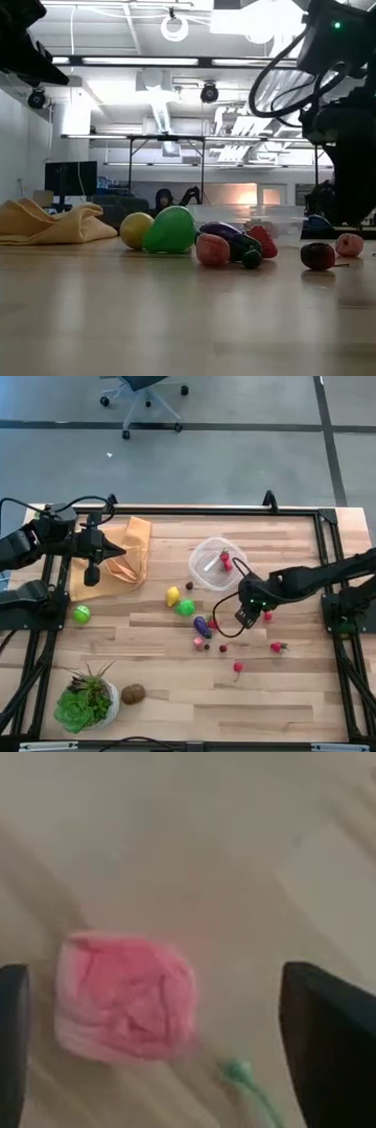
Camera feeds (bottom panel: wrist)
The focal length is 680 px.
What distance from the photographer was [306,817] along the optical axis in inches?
5.57

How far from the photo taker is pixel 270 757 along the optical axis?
14.0cm

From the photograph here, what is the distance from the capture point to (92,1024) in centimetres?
12.8

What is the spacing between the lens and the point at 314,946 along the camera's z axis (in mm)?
145

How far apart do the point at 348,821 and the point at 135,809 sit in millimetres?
44

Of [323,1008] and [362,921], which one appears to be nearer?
[323,1008]

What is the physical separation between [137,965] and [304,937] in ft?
0.124

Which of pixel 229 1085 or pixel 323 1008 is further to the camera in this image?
pixel 229 1085

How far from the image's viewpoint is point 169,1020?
0.419 feet

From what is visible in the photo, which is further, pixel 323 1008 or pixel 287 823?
pixel 287 823

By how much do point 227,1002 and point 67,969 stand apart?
0.120ft

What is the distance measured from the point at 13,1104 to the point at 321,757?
9.2 cm

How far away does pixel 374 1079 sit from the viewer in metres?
0.081

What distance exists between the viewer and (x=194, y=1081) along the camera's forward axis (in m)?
0.149

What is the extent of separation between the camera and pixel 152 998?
127 mm

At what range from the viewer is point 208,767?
140mm

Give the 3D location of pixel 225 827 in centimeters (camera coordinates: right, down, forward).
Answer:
(0.7, -2.4, 14.2)

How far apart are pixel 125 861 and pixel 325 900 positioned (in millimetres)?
42

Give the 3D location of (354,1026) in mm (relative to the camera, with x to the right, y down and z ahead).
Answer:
(19, 10, 85)

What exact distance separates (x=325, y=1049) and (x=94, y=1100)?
0.071 meters

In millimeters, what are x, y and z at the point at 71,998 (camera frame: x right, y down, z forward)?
(-22, 11, 128)
